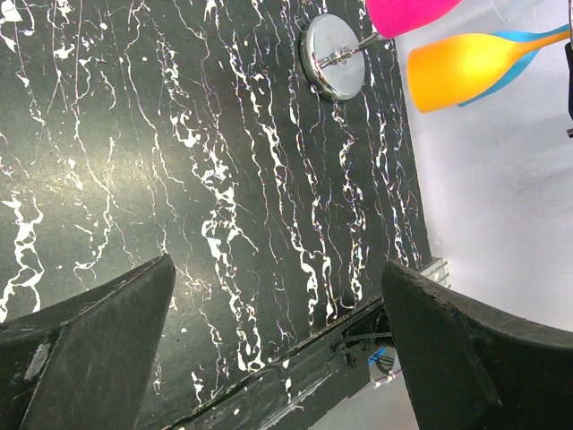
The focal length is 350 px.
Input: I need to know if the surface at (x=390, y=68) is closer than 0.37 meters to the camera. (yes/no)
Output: no
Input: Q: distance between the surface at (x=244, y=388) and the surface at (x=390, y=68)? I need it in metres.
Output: roughly 0.660 meters
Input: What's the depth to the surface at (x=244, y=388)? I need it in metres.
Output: roughly 0.464 meters
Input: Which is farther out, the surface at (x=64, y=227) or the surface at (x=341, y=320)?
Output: the surface at (x=341, y=320)
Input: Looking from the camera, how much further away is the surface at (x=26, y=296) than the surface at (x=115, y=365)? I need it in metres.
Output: roughly 0.218 meters
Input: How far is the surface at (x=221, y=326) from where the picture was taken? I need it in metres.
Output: roughly 0.444 meters
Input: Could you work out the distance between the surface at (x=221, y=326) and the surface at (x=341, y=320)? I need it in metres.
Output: roughly 0.233 meters
